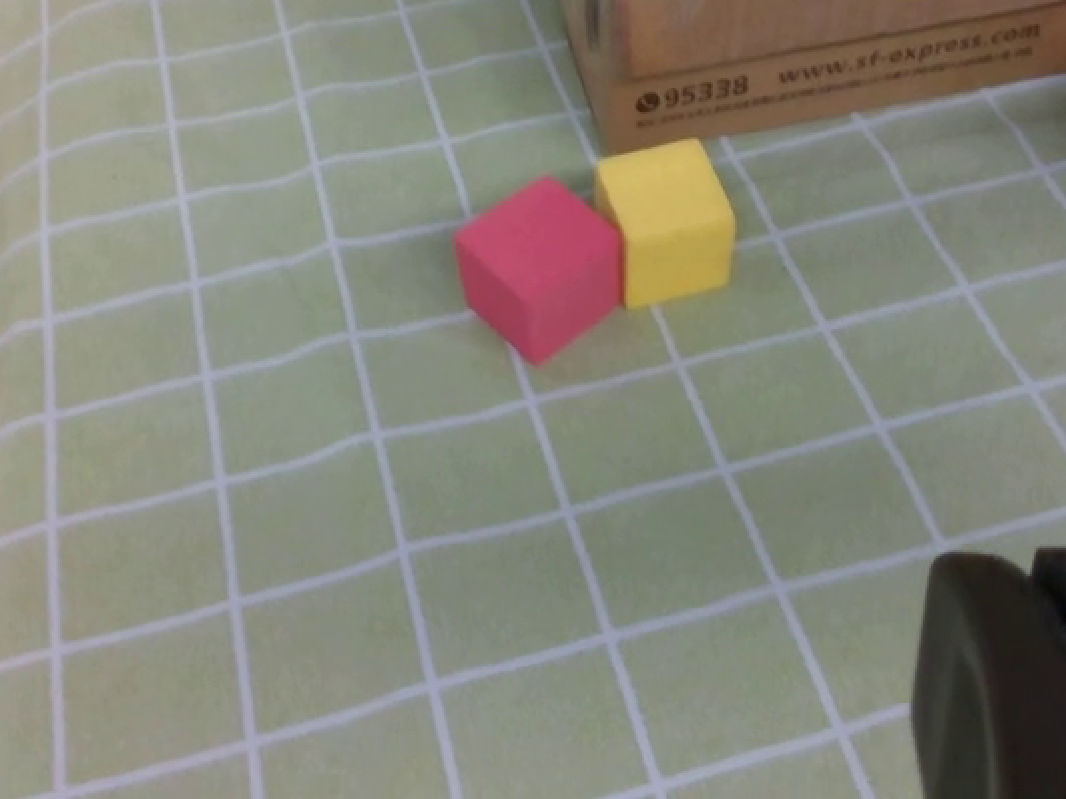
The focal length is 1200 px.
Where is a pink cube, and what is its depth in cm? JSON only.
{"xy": [540, 260], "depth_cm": 38.0}
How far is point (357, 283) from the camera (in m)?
0.426
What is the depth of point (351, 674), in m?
0.337
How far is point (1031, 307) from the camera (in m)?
0.407
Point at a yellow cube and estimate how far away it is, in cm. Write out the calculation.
Position in the image: (664, 200)
Edges: (651, 150), (686, 293)
Apparent span = sqrt((686 - 651)^2 + (293 - 150)^2) = 147 px
Physical span ≈ 5.0 cm
Distance = focal length * physical span / apparent span = 1200 * 5.0 / 147 = 40.8 cm
